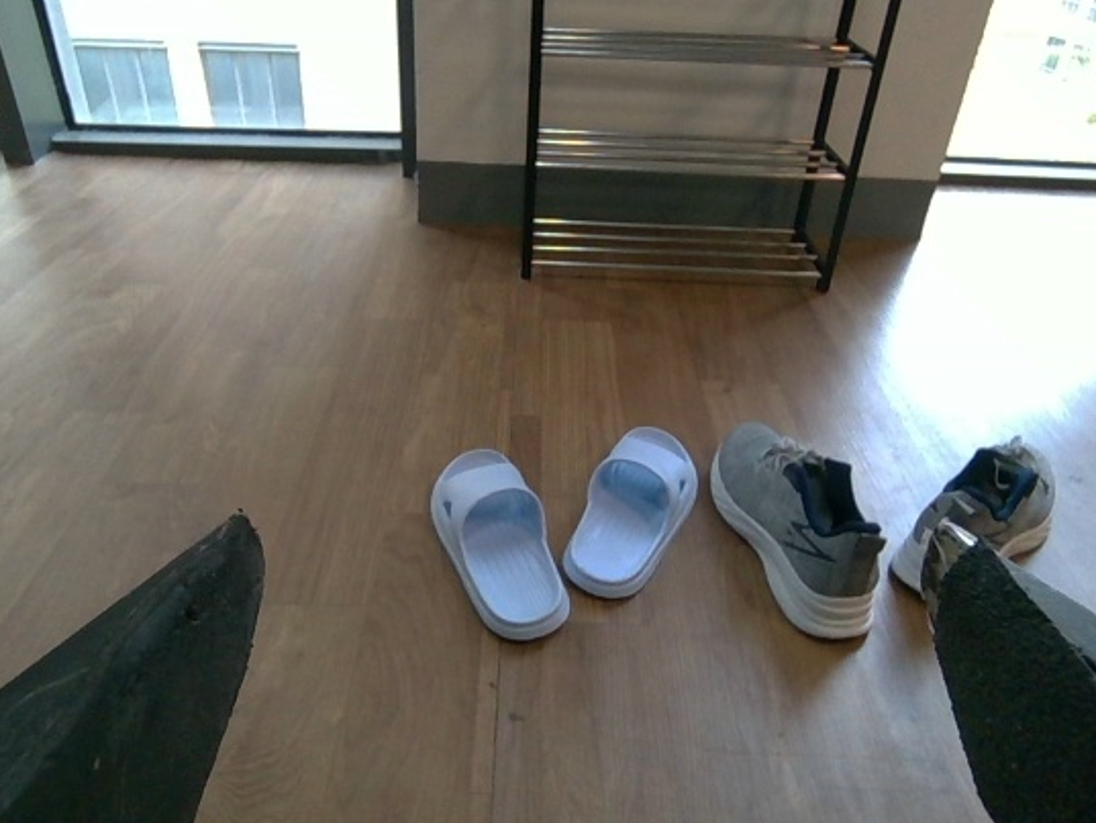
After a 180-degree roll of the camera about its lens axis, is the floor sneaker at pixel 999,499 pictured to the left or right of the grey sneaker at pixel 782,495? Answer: left
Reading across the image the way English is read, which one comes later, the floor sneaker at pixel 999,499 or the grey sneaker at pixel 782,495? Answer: the floor sneaker
